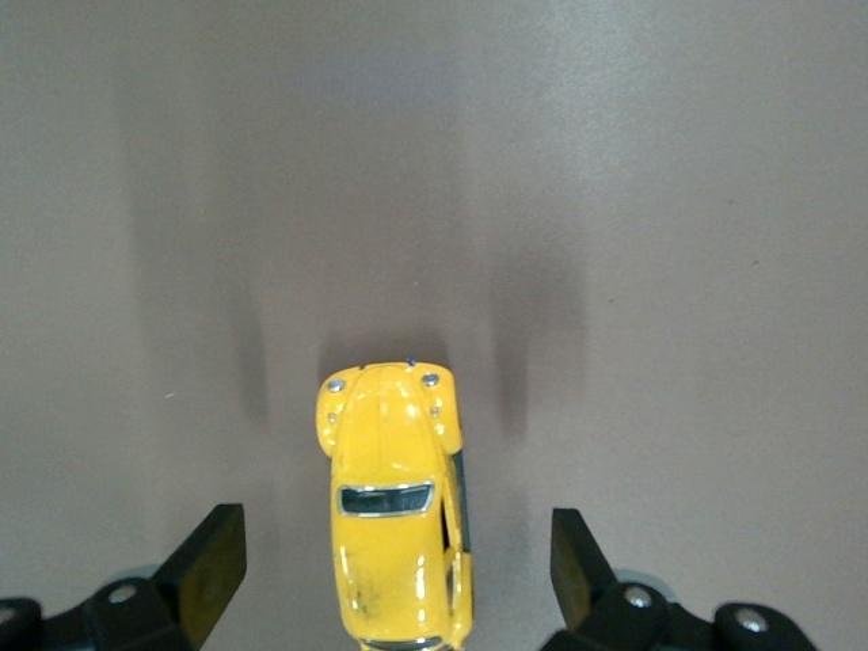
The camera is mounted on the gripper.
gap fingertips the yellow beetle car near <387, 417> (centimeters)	3.2
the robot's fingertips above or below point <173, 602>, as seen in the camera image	above
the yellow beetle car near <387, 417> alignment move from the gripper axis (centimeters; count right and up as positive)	-0.5, 3.0
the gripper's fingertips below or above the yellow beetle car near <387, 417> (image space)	below
